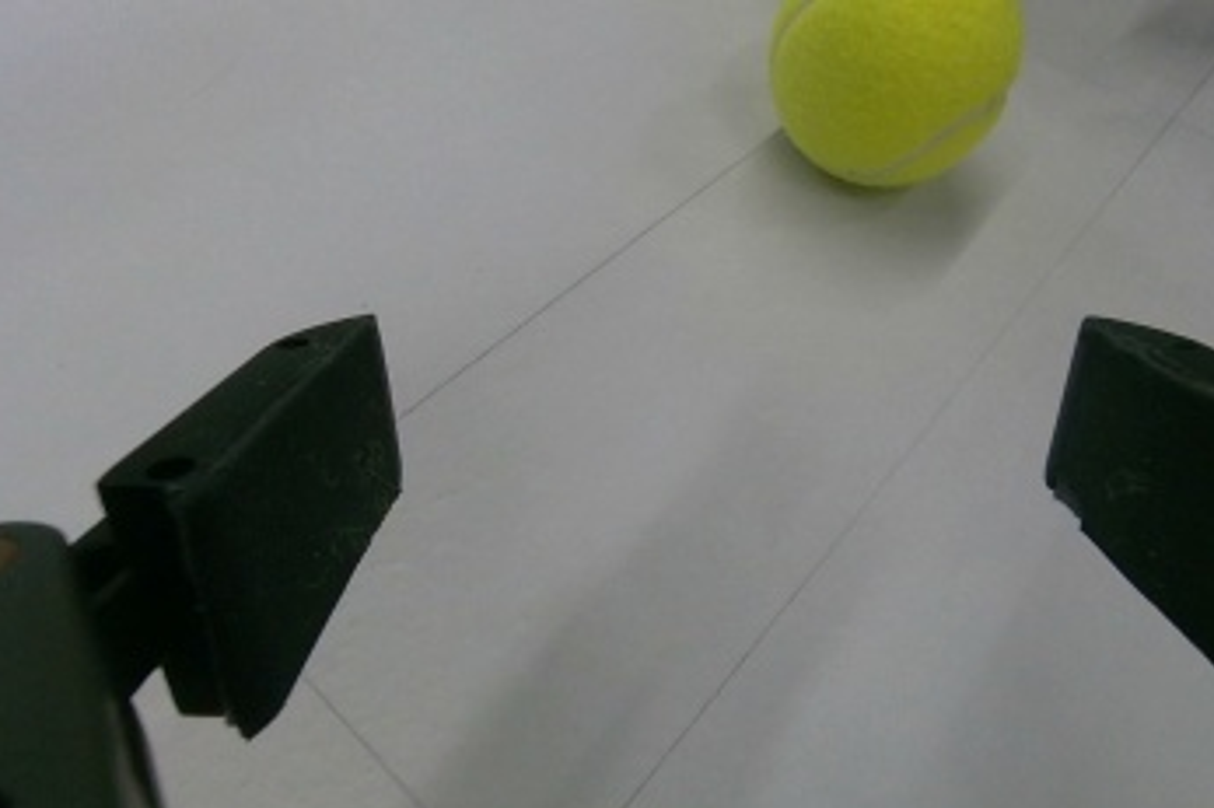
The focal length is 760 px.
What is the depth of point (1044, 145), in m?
0.25
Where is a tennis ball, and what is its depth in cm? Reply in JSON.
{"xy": [893, 71], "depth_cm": 18.3}
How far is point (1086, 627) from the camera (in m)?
0.16
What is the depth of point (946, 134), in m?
0.20
